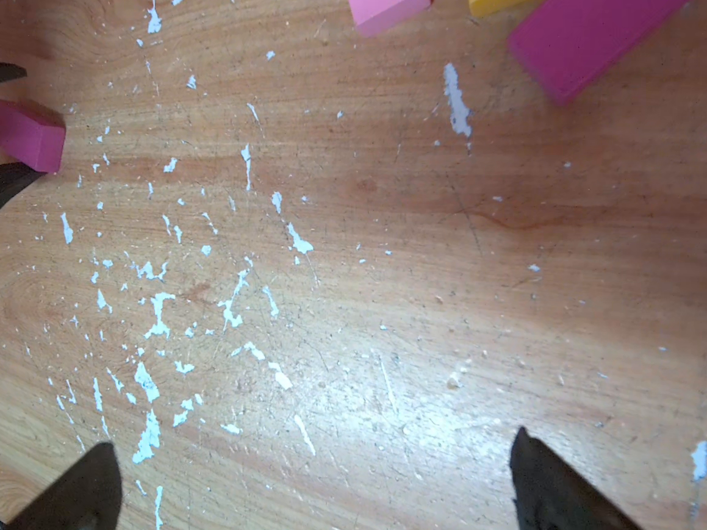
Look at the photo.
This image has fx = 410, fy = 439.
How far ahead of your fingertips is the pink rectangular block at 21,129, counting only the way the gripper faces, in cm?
20.8cm
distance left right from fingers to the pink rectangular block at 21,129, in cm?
19.9cm to the left
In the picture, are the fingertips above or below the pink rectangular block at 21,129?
below
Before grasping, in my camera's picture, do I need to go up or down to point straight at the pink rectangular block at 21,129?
up
